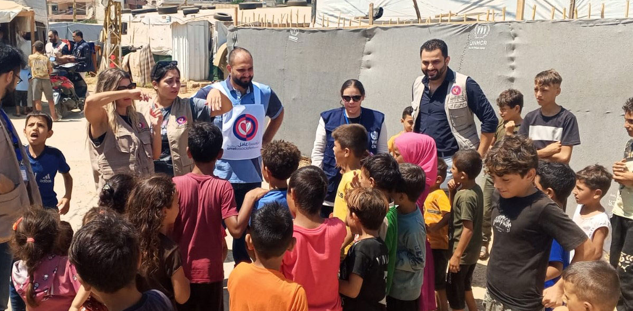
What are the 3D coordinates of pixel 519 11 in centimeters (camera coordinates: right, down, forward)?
(244, -173, 653)

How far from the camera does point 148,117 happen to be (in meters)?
3.80

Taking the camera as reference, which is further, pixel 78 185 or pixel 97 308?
pixel 78 185

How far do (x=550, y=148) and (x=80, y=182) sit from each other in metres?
6.41

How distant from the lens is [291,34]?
9049 mm

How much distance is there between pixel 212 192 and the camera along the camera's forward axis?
302 cm

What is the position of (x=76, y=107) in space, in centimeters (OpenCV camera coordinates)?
(-585, -118, 1322)

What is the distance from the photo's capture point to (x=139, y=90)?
3570 millimetres

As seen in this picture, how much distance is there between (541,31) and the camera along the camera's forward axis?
239 inches

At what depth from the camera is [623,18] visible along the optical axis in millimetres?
5551

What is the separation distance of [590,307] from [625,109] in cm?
242

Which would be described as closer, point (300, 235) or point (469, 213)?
point (300, 235)

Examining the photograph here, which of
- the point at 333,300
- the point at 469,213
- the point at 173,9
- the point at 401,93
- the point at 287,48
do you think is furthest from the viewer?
the point at 173,9

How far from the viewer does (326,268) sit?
2766mm

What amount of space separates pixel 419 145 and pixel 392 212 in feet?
2.93

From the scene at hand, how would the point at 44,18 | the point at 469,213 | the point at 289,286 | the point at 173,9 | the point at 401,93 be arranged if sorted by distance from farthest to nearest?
1. the point at 173,9
2. the point at 44,18
3. the point at 401,93
4. the point at 469,213
5. the point at 289,286

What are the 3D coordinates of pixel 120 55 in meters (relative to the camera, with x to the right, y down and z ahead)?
(-6.42, -3.28, 17.80)

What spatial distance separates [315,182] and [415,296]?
1.01 metres

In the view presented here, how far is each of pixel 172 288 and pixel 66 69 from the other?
12.2 m

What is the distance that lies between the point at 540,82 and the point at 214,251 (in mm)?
2848

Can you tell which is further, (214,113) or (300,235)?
(214,113)

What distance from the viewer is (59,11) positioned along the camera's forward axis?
54956mm

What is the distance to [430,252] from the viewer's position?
3764 mm
